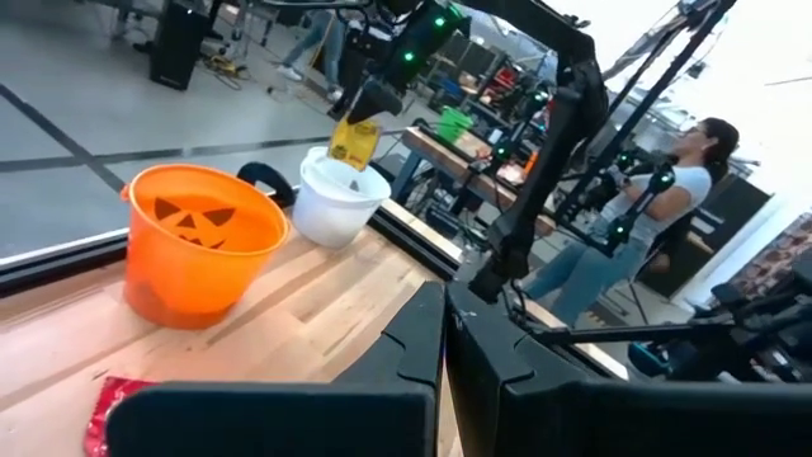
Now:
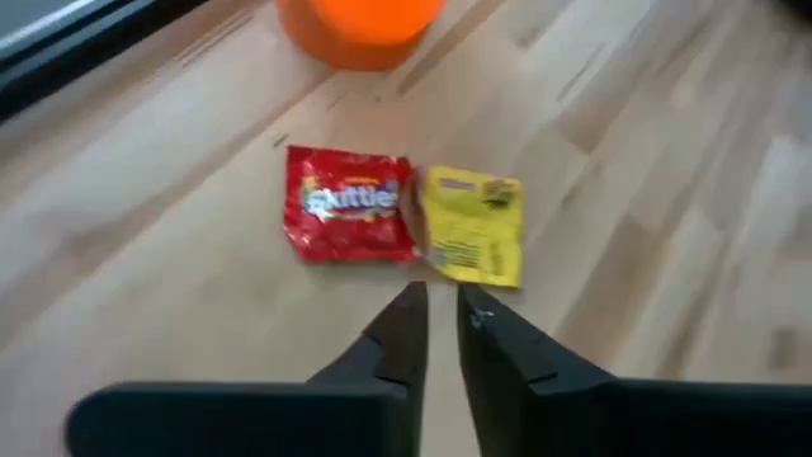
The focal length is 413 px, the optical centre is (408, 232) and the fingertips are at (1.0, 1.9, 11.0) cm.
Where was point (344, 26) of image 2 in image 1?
[172, 298]
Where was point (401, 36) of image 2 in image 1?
[213, 308]
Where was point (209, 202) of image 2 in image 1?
[18, 420]
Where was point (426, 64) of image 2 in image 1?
[230, 328]
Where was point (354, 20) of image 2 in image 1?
[181, 296]
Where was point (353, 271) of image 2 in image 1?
out of view
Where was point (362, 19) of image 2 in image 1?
[187, 296]
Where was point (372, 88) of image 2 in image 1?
[186, 341]
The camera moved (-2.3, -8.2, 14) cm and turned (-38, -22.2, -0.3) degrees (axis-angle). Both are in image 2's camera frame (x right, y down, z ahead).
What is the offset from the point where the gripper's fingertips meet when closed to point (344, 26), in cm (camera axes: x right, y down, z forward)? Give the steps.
Match in image 1: (172, 298)
Lens distortion: small, but the shift is too small to rely on once the turn is undone
Estimated depth ≈ 24.5 cm
Right of the camera = (x - centre x) × depth / focal length = (344 - 408) × 24.5 / 413 = -3.8 cm
Down from the camera = (y - centre y) × depth / focal length = (26 - 232) × 24.5 / 413 = -12.2 cm
Offset = (right, down, depth) - fingertips = (-3.8, -12.2, 24.5) - (1.0, 1.9, 11.0) = (-4.8, -14.1, 13.5) cm
Is that point where the fingertips would close? no
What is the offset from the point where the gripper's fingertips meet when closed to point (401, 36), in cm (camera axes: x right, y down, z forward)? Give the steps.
Match in image 1: (213, 308)
Lens distortion: small, but the shift is too small to rely on once the turn is undone
Estimated depth ≈ 26.4 cm
Right of the camera = (x - centre x) × depth / focal length = (401 - 408) × 26.4 / 413 = -0.4 cm
Down from the camera = (y - centre y) × depth / focal length = (36 - 232) × 26.4 / 413 = -12.5 cm
Offset = (right, down, depth) - fingertips = (-0.4, -12.5, 26.4) - (1.0, 1.9, 11.0) = (-1.4, -14.4, 15.4) cm
Is that point where the fingertips would close? no
